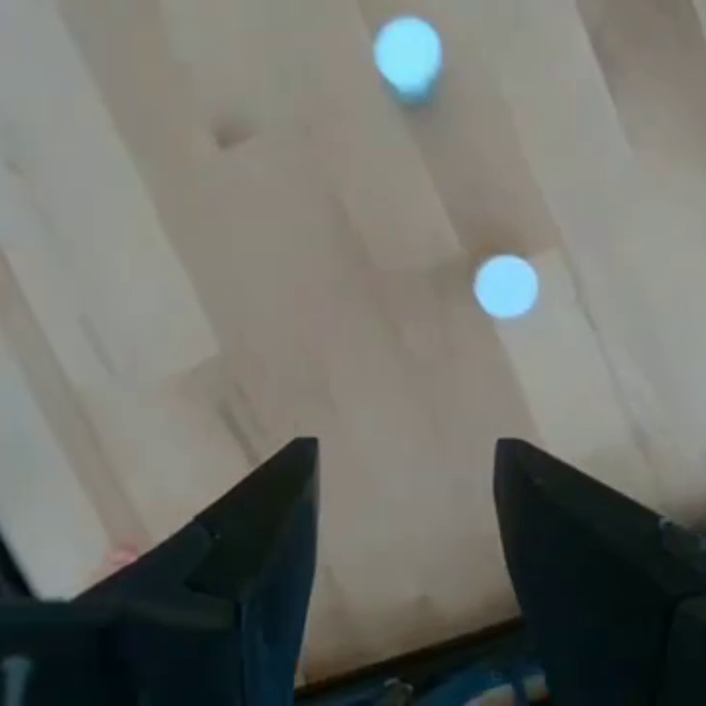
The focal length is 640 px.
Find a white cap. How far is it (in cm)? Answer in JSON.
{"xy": [506, 281], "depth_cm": 26.9}
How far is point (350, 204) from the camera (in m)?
0.331
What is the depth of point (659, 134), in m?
0.306
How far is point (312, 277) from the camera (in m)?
0.342
